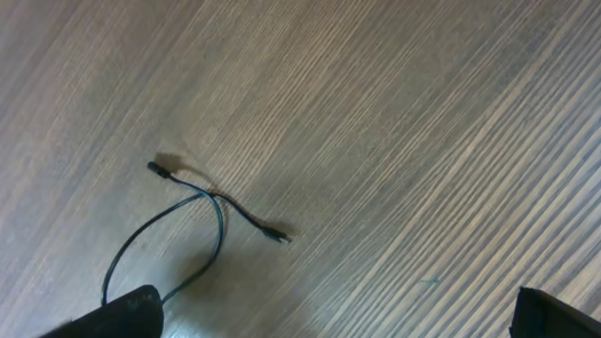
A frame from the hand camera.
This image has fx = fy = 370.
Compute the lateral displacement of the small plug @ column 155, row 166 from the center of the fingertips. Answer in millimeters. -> 172 millimetres to the left.
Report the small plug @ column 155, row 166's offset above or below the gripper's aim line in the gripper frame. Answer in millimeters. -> 66 millimetres down.
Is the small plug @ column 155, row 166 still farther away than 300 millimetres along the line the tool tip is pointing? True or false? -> False.
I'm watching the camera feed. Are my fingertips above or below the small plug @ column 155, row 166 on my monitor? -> Below.
